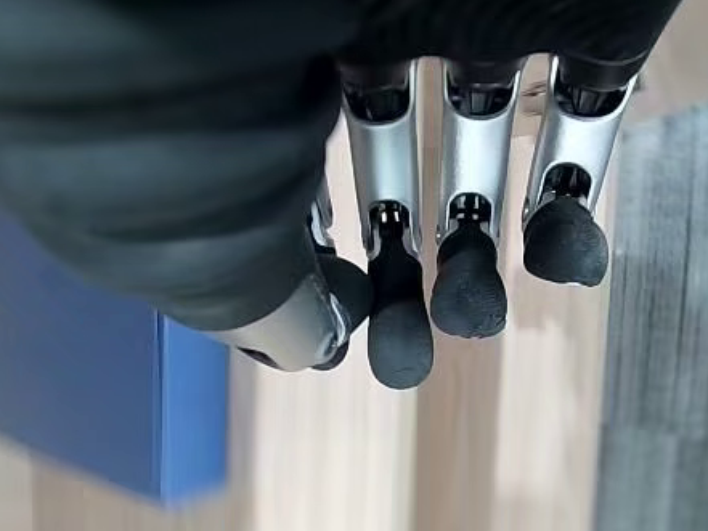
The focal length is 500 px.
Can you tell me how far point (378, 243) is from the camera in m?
0.132

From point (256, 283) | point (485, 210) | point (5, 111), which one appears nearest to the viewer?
point (5, 111)

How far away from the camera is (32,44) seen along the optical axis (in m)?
0.043

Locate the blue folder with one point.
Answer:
[85, 350]

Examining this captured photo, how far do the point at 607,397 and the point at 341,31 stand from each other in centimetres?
65.2

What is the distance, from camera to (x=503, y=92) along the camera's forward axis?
11.9cm

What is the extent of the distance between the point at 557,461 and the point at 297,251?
605 mm

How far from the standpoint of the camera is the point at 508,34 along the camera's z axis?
78mm

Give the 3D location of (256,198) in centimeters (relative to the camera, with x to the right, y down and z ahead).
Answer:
(-1.2, -0.8, 6.3)

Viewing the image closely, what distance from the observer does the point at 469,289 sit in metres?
0.109

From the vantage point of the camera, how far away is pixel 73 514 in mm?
399

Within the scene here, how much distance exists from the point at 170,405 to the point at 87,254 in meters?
0.213

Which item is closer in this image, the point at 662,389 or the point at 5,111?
the point at 5,111

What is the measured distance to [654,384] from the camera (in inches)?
22.75

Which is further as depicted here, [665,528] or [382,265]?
[665,528]

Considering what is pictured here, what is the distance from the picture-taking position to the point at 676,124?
0.587 metres

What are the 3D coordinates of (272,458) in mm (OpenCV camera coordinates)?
(-46, 107, 274)
